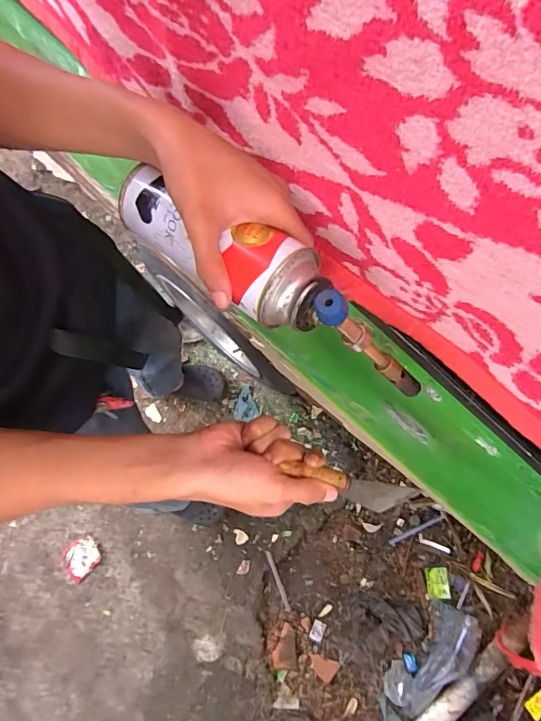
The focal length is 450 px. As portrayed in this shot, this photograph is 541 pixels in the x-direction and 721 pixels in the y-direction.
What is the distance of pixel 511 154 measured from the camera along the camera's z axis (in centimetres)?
20.5

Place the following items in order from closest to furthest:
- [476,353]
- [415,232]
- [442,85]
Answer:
1. [442,85]
2. [415,232]
3. [476,353]

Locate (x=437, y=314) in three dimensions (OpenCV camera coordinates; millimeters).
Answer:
(121, -33, 328)

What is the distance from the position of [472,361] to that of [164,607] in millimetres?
1168

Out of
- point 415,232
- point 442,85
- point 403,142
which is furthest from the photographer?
point 415,232

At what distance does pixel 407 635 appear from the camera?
1191 millimetres

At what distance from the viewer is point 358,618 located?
121.3 centimetres

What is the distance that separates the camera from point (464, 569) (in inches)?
48.27

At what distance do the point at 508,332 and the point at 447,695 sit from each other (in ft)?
3.936

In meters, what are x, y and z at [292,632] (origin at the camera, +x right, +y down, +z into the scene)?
(0.059, 0.728, 1.212)

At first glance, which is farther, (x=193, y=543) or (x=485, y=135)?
(x=193, y=543)

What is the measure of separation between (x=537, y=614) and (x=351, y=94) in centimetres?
33.8

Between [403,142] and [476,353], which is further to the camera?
[476,353]

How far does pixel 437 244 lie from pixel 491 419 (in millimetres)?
170

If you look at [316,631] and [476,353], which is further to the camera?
[316,631]

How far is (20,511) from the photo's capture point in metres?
0.348

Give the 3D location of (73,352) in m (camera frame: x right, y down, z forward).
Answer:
(-0.190, -0.008, 0.436)

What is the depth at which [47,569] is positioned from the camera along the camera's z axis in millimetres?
1246

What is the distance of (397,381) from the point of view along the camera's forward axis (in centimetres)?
35.4

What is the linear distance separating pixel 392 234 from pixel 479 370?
0.125m

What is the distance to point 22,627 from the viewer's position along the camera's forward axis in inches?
47.78

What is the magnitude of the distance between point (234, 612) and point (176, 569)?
19.0 centimetres

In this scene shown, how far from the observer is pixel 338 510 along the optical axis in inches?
49.94
